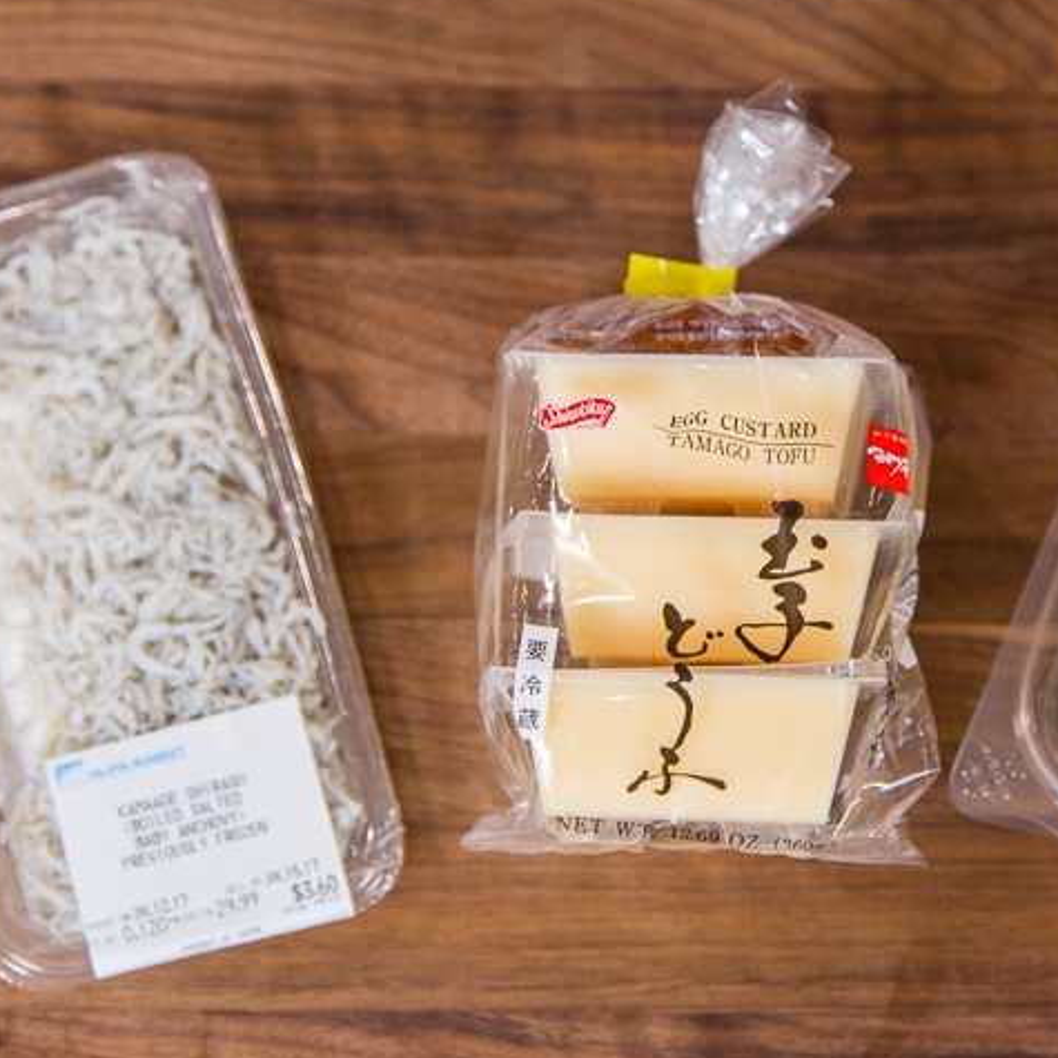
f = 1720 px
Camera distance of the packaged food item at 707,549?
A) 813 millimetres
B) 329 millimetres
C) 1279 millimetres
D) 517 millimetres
B) 329 millimetres

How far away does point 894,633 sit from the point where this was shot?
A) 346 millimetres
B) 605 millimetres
A) 346 millimetres

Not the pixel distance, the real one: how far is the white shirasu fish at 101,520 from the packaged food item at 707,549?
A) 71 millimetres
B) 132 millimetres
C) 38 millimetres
B) 132 millimetres

